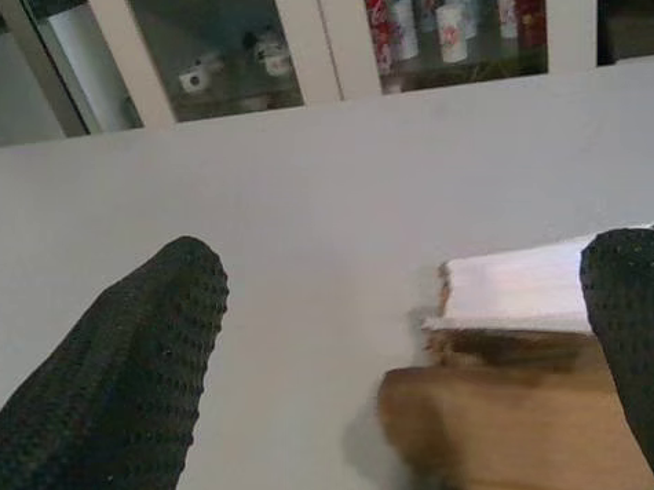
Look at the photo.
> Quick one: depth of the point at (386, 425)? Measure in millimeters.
159
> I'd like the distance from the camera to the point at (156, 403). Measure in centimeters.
7.4
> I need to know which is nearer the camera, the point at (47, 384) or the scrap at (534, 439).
point at (47, 384)
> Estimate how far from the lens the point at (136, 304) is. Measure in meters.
0.075
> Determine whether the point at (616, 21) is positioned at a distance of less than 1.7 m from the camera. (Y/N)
Y
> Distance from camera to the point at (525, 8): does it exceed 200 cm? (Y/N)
N
